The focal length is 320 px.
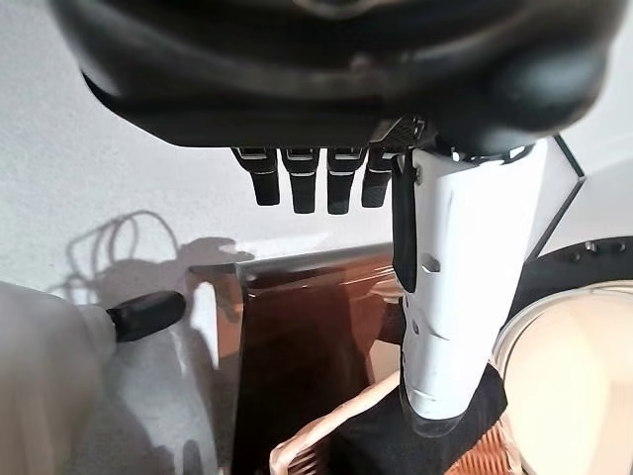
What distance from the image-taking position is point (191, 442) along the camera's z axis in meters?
0.52

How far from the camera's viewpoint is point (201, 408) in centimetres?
53.0

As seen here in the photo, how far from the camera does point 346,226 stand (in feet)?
2.43

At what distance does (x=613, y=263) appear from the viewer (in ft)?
1.32

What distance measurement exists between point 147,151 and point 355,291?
464 mm

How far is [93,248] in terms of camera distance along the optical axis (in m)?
0.50

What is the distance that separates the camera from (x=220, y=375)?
55.1 centimetres

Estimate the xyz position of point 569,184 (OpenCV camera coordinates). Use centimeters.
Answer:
(96.5, -19.3, 126.5)

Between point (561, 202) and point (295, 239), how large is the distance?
43.32 inches

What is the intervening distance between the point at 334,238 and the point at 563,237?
2.876 ft

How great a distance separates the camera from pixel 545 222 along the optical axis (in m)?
1.12

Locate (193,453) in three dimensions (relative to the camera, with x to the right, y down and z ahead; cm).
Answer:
(-21.2, 35.5, 51.5)

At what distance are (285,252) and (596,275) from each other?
1.632 feet

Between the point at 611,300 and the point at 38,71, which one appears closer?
the point at 611,300

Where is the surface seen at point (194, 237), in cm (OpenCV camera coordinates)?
(-23.4, 0.9, 57.3)

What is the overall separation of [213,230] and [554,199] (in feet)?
4.00

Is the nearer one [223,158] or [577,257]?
[577,257]

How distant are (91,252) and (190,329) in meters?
0.19

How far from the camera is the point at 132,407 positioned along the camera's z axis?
485mm

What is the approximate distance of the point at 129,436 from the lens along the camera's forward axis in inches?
18.80
